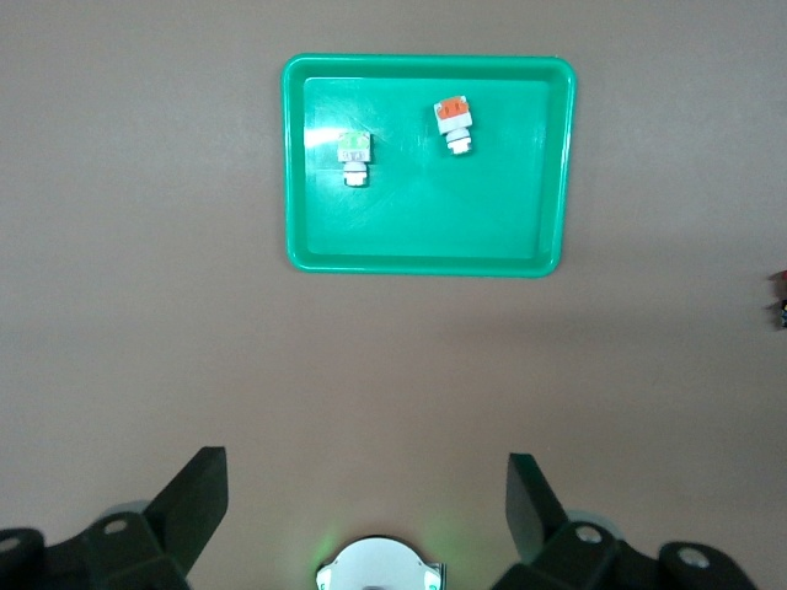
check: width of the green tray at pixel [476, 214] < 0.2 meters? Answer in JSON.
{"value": false}
